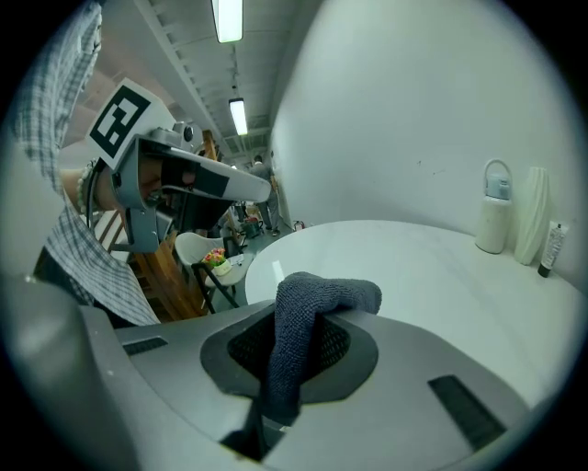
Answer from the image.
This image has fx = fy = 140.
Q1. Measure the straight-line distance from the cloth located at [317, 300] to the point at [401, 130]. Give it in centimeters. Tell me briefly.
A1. From the cloth located at [317, 300] to the point at [401, 130] it is 64.6 centimeters.

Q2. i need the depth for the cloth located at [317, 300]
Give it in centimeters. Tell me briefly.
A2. The estimated depth of the cloth located at [317, 300] from the camera is 7.4 centimeters.

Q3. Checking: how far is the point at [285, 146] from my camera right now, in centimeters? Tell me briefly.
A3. From the lens, the point at [285, 146] is about 188.0 centimeters away.

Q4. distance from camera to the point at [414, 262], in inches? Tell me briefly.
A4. Looking through the camera, the point at [414, 262] is about 9.4 inches away.

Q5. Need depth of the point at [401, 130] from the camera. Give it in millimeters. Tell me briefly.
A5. Measured from the camera, the point at [401, 130] is 366 millimeters away.

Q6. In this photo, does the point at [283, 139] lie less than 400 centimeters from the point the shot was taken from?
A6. yes

